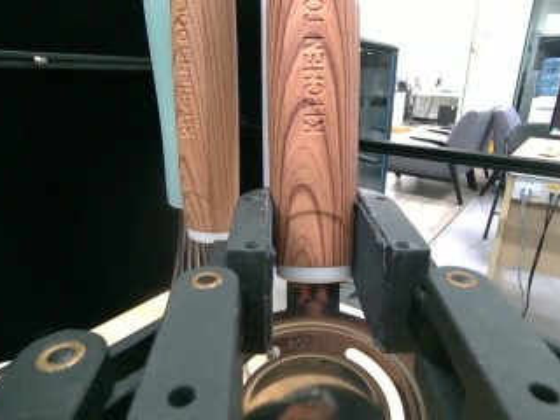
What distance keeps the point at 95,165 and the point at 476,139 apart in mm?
2618

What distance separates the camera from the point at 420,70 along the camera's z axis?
4.74 metres

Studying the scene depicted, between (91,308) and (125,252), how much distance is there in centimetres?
20.8

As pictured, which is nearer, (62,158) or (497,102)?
(62,158)

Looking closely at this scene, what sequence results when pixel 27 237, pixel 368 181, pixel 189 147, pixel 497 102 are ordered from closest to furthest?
1. pixel 189 147
2. pixel 27 237
3. pixel 368 181
4. pixel 497 102

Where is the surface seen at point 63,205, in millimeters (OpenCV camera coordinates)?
(-630, -13, 1121)

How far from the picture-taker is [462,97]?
4524 millimetres

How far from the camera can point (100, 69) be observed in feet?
3.52

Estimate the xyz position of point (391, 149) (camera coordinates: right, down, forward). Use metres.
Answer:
(0.339, -0.184, 1.150)

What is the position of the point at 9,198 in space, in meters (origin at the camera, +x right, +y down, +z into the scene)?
(-0.712, -0.030, 1.014)

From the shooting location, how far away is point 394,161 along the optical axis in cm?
325.0

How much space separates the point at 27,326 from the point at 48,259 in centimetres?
20.6

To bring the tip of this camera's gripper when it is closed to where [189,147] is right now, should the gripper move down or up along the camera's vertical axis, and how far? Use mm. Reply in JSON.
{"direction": "up", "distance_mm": 26}

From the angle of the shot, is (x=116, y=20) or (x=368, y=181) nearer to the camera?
(x=116, y=20)

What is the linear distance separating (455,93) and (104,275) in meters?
4.61

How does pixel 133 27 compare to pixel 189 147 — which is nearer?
pixel 189 147

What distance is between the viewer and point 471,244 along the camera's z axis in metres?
2.39

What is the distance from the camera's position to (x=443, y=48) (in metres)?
4.51

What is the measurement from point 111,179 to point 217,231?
120.4 centimetres

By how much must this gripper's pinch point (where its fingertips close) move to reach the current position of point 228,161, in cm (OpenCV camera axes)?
(-2.9, -2.2, 1.5)

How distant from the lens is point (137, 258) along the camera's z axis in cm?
134.8

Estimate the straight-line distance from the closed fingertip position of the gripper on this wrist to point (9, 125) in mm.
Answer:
1121

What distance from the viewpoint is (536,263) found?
132.2 cm

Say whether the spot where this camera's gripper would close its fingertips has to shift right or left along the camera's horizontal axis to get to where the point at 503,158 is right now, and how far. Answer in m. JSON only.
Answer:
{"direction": "right", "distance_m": 0.582}

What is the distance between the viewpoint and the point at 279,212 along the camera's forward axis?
0.10 meters

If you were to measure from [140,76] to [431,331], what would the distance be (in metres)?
1.29

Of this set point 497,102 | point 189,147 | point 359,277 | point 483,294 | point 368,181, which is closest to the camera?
point 483,294
